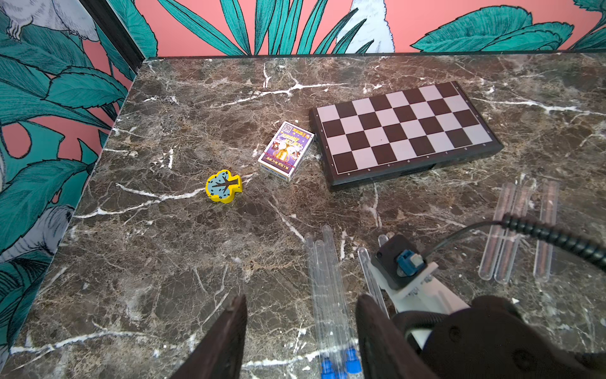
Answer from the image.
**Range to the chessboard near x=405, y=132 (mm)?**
I'd estimate 348 millimetres.

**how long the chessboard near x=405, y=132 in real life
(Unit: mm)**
It comes to about 279 millimetres.

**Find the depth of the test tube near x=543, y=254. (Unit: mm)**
I'd estimate 289 millimetres.

